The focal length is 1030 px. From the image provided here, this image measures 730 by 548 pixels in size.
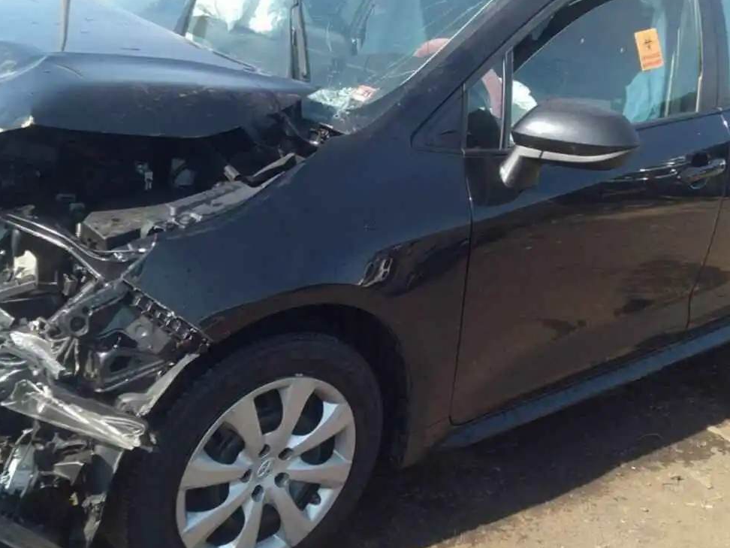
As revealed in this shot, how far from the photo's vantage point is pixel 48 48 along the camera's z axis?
109 inches

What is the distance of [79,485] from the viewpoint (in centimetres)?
248

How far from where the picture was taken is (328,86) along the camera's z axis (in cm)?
306

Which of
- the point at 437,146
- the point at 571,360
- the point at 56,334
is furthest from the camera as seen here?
the point at 571,360

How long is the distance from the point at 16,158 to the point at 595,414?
2466mm

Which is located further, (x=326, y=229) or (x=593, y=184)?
(x=593, y=184)

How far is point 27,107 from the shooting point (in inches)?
97.8

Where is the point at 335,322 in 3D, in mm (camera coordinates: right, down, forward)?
(-82, 132, 2804)

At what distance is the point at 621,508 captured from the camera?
3538mm

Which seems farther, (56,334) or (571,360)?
(571,360)

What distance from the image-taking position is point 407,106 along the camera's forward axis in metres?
2.88

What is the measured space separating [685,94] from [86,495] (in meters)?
2.42

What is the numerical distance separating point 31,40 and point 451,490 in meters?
1.94

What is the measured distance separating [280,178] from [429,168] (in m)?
0.46

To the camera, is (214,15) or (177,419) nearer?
(177,419)

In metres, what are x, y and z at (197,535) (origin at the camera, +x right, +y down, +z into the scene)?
(-0.43, 0.67, 2.64)

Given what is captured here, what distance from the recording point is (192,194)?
2685mm

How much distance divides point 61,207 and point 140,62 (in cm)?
45

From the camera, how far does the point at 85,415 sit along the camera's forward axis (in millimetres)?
2314

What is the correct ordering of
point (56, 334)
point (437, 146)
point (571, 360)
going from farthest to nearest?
point (571, 360) → point (437, 146) → point (56, 334)

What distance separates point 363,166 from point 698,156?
4.70 feet

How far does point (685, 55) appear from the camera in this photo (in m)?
3.61

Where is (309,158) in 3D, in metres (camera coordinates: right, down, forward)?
(-0.15, -0.30, 2.70)
